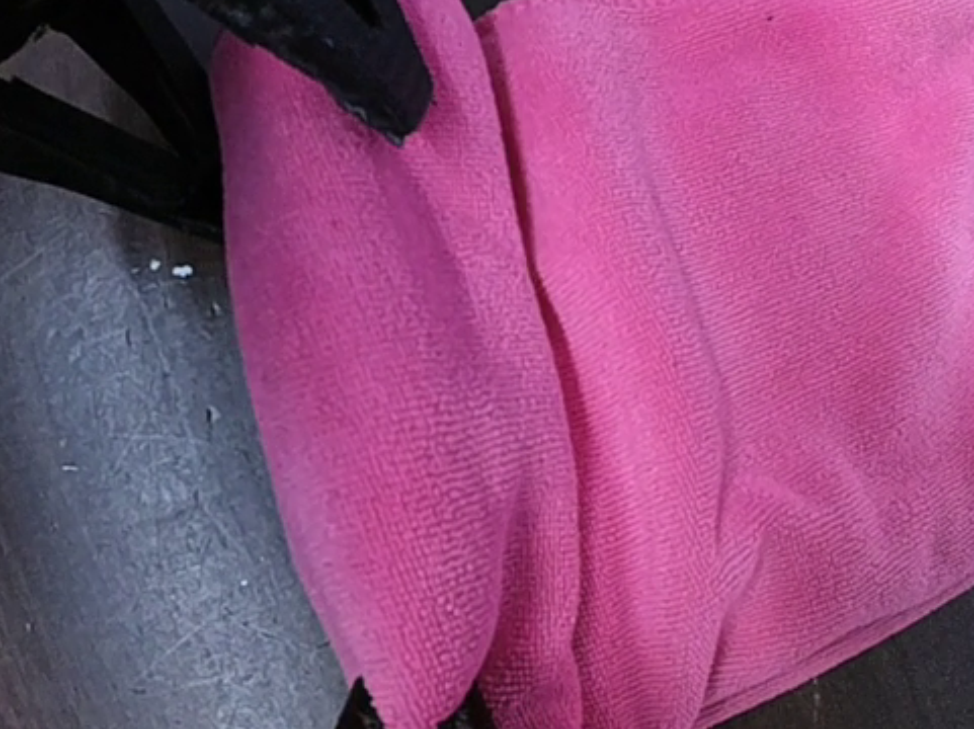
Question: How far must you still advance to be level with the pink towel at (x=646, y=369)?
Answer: 4.0 cm.

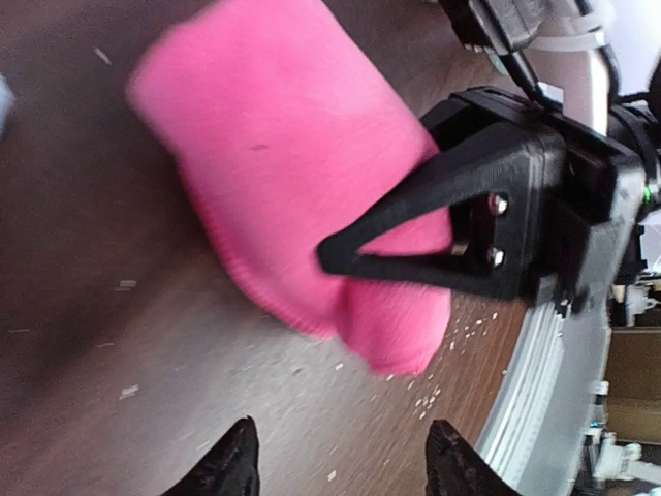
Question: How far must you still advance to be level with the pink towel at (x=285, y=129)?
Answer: 4.3 cm.

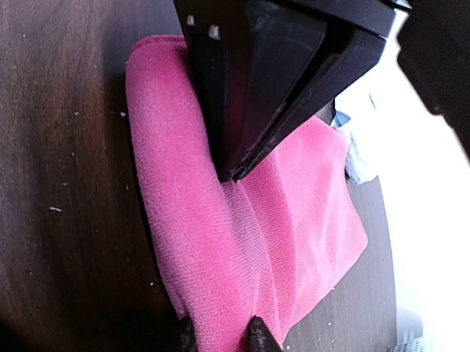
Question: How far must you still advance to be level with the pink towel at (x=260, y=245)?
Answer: 3.0 cm.

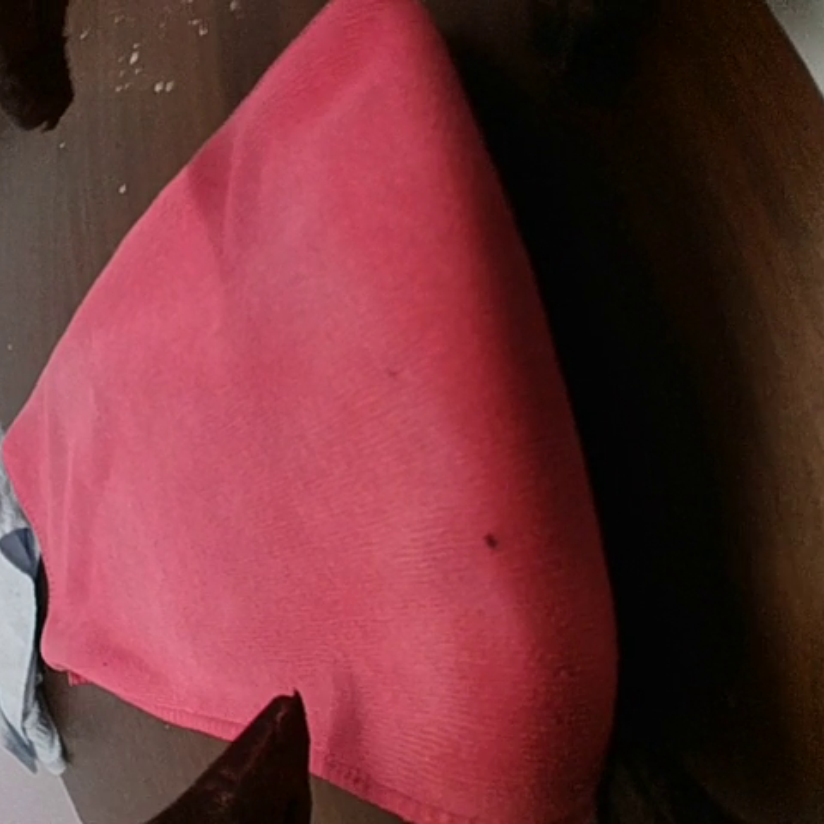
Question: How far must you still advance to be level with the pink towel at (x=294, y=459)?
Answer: 3.4 cm.

